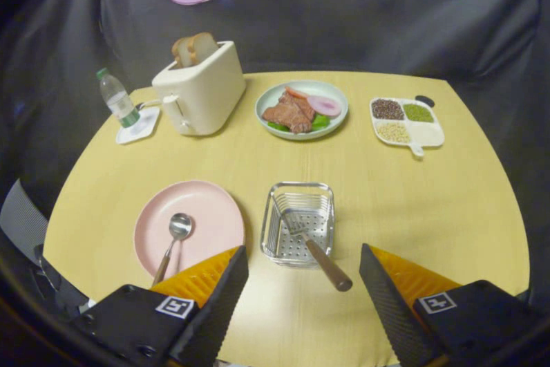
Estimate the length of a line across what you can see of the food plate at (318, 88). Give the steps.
True size ≈ 20.9 cm
Edges: (254, 110), (347, 110)
Apparent size = 347 - 254 = 93 px
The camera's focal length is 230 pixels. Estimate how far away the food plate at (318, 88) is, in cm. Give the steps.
Depth = focal length · true size / apparent size = 230 · 20.9 / 93 = 51.7 cm
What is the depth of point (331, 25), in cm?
58.1
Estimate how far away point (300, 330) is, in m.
0.219
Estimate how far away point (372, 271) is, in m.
0.114
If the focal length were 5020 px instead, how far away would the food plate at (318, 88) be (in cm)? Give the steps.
Depth = focal length · true size / apparent size = 5020 · 20.9 / 93 = 1128.2 cm
